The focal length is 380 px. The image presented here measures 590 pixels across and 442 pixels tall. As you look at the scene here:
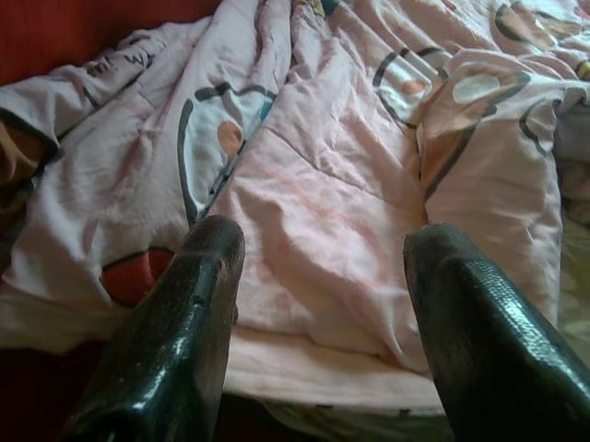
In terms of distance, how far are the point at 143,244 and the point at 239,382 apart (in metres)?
0.123

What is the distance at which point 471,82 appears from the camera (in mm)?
377

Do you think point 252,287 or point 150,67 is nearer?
point 252,287

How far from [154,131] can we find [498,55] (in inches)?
15.03

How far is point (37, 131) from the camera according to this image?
27.5cm

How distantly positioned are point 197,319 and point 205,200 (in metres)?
0.253

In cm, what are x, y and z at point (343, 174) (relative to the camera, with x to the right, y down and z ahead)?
(4.9, -4.4, 36.4)

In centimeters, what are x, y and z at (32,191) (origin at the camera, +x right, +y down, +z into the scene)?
(-19.1, -2.1, 27.3)

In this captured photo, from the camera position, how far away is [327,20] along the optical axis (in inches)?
22.03

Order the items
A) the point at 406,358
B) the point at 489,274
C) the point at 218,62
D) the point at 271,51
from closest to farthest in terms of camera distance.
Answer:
1. the point at 489,274
2. the point at 406,358
3. the point at 218,62
4. the point at 271,51

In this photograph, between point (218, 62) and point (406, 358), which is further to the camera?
point (218, 62)

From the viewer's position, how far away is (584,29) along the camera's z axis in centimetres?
63.4

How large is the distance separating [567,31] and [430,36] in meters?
0.270

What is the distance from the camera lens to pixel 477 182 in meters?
0.290

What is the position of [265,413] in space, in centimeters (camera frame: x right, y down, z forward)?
(-3.2, 23.1, 43.9)

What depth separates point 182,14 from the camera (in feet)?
1.435

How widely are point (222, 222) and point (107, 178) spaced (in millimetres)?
228

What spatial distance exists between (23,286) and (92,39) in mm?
230

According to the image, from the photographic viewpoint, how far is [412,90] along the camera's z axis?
0.473 metres

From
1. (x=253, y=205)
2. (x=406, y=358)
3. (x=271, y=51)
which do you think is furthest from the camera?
(x=271, y=51)

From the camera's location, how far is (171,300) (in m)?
0.063

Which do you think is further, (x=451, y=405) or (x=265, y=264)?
(x=265, y=264)

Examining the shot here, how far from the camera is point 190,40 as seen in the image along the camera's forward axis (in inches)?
15.28
